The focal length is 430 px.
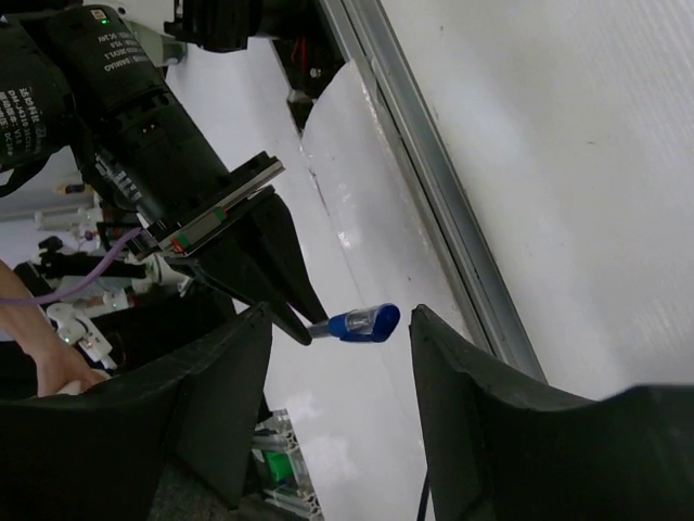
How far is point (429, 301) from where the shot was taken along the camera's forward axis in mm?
429

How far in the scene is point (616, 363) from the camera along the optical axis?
300mm

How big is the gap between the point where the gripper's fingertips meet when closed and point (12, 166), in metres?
0.159

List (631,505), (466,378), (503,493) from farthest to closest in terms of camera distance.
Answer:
(466,378) > (503,493) > (631,505)

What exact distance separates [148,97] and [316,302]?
142 millimetres

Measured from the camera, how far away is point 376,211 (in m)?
0.467

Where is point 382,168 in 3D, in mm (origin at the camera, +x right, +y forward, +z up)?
(27, 444, 92)

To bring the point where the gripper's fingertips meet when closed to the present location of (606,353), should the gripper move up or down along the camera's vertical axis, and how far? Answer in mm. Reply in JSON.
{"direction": "down", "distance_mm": 50}

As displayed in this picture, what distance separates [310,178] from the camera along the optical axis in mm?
564

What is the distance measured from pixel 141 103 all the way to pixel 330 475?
0.666 metres

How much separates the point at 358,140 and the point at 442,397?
40.6 centimetres

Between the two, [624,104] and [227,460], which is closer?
[227,460]

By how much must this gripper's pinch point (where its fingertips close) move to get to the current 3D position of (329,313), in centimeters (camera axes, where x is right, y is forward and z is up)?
(-3.3, 44.8, -5.9)

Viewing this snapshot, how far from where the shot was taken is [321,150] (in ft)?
1.727

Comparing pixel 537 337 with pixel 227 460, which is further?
pixel 537 337

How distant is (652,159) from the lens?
0.841 feet

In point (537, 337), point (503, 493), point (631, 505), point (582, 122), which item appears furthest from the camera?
point (537, 337)

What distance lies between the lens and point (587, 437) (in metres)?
0.040

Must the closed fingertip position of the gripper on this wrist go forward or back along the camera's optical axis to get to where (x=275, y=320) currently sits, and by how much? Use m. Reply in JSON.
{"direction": "forward", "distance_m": 0.087}

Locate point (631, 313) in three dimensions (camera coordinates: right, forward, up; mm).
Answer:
(186, 285, -38)

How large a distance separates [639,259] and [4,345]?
1.151 metres

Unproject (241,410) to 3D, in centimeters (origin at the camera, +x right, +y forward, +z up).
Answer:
(-3.0, 11.0, -4.0)

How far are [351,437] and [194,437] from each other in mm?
589

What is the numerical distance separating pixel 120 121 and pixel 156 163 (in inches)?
1.03

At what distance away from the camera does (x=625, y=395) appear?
0.115 feet

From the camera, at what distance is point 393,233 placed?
452 mm

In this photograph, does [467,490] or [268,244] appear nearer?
[467,490]
